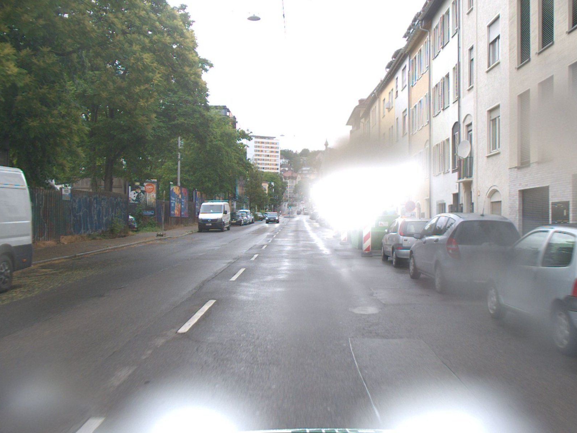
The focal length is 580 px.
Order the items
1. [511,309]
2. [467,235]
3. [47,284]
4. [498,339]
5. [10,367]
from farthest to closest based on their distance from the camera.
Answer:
[47,284], [467,235], [511,309], [498,339], [10,367]

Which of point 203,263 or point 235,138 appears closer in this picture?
point 203,263

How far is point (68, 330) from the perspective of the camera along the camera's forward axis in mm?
7939

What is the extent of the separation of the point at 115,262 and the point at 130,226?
60.1 ft

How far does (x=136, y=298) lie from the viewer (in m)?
10.5

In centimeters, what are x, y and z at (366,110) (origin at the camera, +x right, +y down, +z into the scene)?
(874, -1128, 6500)

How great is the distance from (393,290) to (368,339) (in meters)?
4.54

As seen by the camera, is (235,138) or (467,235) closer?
(467,235)

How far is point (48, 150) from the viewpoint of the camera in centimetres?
2005

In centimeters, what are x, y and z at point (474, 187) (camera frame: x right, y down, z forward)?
(822, -124, 2545)

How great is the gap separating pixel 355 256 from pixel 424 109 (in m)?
17.9

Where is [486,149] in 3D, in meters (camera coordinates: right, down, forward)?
(8.17, -2.63, 23.80)

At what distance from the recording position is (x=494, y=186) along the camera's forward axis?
22.9 meters

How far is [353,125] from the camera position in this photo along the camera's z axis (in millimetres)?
75016

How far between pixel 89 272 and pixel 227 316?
7.65 metres

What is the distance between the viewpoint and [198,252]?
843 inches

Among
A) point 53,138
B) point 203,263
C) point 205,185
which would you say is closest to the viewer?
point 203,263

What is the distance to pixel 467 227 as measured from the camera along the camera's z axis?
37.2 ft

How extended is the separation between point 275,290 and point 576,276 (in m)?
6.46

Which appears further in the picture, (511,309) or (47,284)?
(47,284)

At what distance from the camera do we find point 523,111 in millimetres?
19178

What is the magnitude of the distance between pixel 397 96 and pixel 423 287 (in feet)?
117

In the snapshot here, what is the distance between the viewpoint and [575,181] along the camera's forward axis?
51.4 ft
